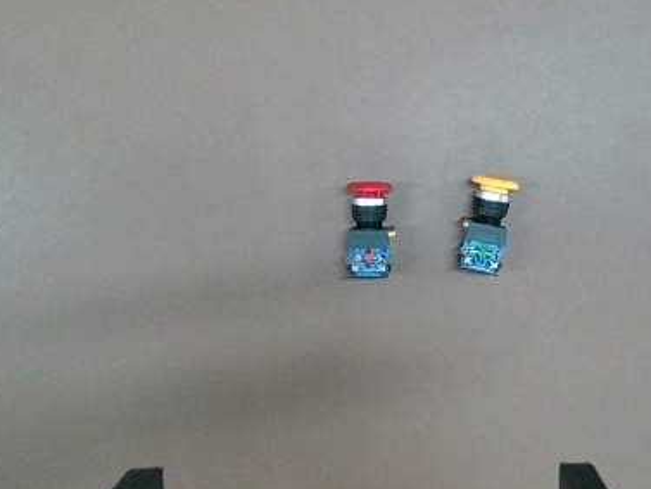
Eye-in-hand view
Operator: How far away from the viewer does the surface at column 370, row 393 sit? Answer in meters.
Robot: 0.58 meters.
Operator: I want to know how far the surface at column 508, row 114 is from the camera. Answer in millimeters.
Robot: 544 millimeters.
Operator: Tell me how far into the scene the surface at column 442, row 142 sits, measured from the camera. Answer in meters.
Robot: 0.55 meters.
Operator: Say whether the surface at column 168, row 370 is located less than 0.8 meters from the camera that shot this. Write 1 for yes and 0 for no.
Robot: 1
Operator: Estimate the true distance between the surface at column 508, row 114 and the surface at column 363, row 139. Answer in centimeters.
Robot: 12 centimeters.
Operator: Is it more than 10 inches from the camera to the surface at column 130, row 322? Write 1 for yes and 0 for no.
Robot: 1
